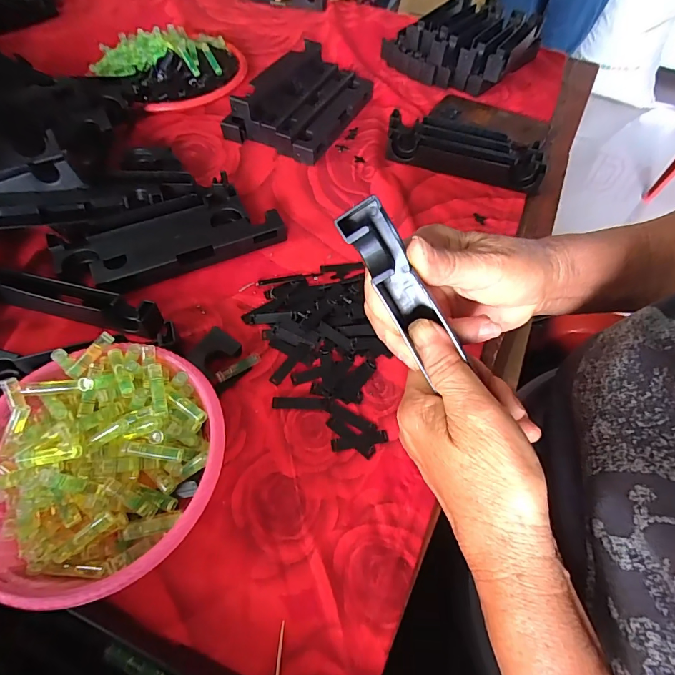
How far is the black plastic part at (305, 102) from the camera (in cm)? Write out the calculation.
Edges: (319, 43), (235, 142)
Real size ≈ 18.4 cm
Apparent size = √((319 − 235)² + (142 − 43)²) = 130 px
Focal length ≈ 400 px
Distance from the camera = focal length × real size ÷ apparent size = 400 × 18.4 ÷ 130 = 56.6 cm
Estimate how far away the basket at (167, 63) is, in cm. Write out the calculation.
Edges: (90, 73), (239, 51)
Real size ≈ 22.6 cm
Apparent size = √((239 − 90)² + (73 − 51)²) = 151 px
Distance from the camera = focal length × real size ÷ apparent size = 400 × 22.6 ÷ 151 = 59.9 cm
